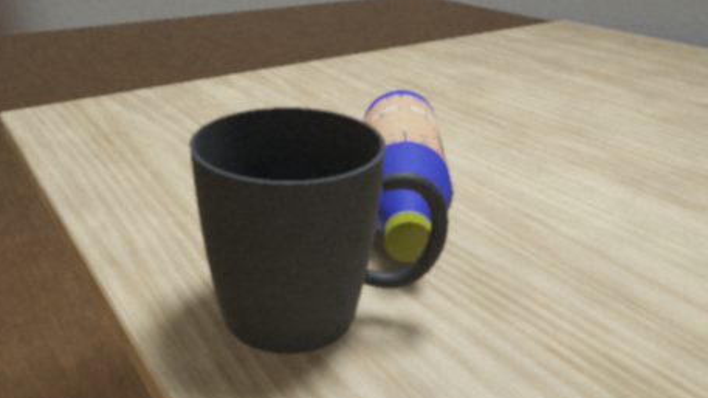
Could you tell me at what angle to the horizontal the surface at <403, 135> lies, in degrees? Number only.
6
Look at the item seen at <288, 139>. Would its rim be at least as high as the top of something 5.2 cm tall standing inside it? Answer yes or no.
Yes.
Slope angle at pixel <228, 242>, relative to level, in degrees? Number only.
87
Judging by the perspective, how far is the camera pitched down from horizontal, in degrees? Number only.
28
